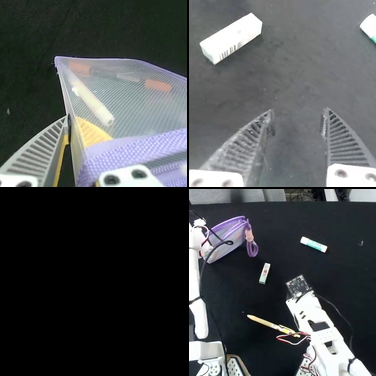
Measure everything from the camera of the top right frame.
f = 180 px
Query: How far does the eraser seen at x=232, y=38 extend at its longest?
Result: It's about 6.1 centimetres long.
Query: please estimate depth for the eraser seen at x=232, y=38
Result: It's about 16.0 centimetres away.
